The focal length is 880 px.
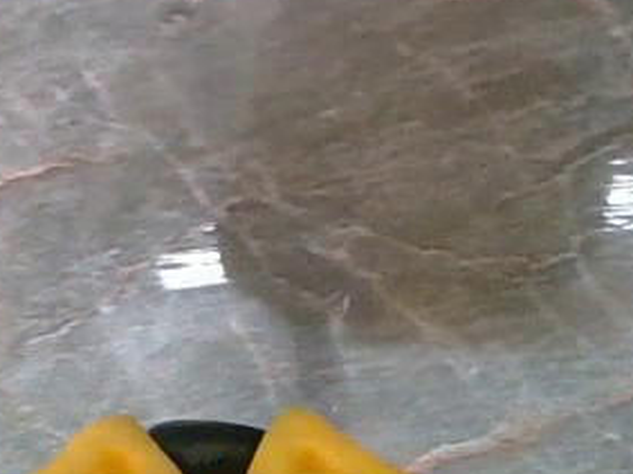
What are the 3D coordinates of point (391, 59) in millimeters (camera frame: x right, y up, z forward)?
(7, 17, 83)

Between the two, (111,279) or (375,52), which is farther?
(111,279)

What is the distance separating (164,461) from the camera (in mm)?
83

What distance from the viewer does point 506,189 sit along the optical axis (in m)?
0.088

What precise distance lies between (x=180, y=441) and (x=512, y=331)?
37mm

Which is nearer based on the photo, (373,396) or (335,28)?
(335,28)

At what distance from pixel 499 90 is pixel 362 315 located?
0.032 m

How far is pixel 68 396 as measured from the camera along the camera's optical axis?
0.124 m

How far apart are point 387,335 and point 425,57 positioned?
0.115 feet

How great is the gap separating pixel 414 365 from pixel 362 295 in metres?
0.011

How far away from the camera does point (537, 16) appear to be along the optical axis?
0.253ft

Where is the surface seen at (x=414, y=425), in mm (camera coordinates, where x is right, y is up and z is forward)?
(11, -22, 110)

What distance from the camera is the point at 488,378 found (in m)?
0.103

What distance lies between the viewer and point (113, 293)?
11.0 cm

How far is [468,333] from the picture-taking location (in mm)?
100

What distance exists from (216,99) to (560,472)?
59 millimetres

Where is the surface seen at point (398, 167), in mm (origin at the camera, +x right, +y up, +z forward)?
(8, 7, 89)

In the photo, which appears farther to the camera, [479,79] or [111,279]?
[111,279]

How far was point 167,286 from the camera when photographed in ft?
0.352

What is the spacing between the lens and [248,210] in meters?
0.097

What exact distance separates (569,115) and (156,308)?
55 mm
